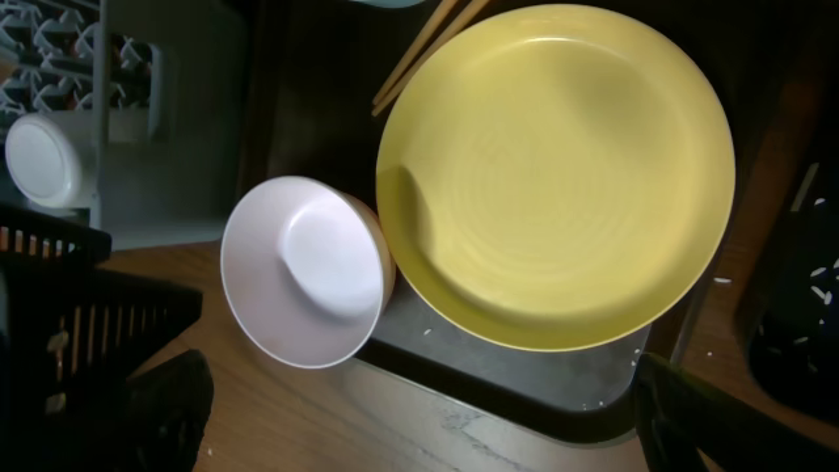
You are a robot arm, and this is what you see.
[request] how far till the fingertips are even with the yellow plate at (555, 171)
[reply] 165 mm.
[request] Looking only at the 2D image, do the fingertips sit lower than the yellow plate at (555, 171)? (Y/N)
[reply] Y.
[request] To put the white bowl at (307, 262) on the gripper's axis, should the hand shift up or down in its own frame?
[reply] Down.
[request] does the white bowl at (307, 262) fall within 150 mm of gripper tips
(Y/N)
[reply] N.
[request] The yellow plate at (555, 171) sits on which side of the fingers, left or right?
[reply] Right.
